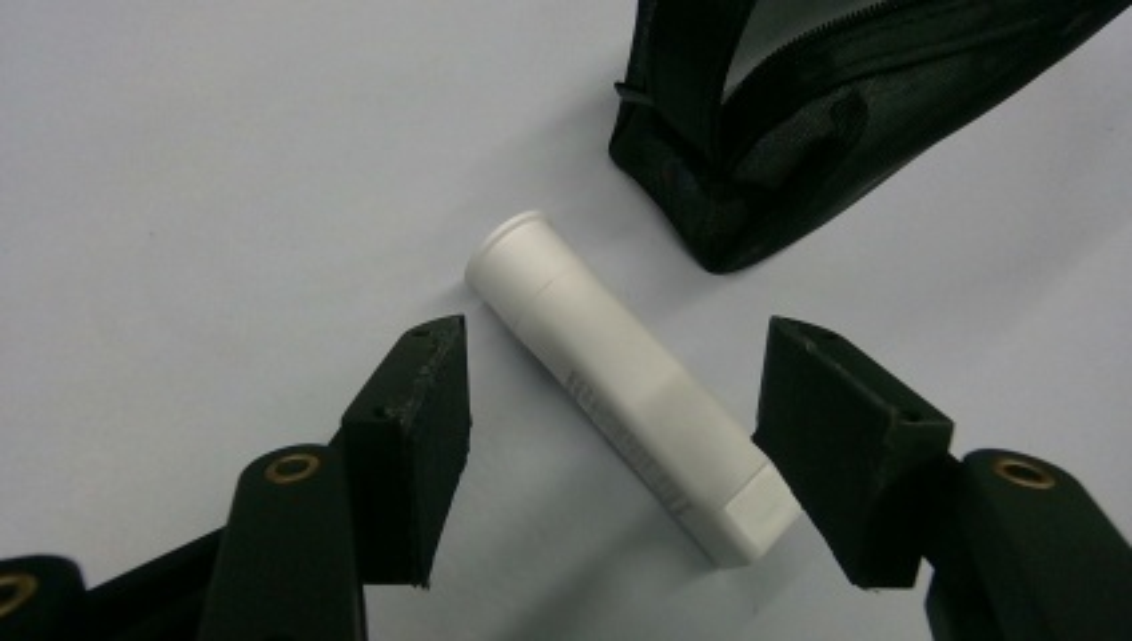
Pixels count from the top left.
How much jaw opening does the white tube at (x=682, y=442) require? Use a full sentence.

To grasp the white tube at (x=682, y=442), the gripper must open about 2 cm.

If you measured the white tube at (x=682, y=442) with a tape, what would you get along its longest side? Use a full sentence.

The longest visible dimension of the white tube at (x=682, y=442) is 9 cm.

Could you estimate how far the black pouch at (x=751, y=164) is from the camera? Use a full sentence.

From the look of it, the black pouch at (x=751, y=164) is 13 cm from the camera.

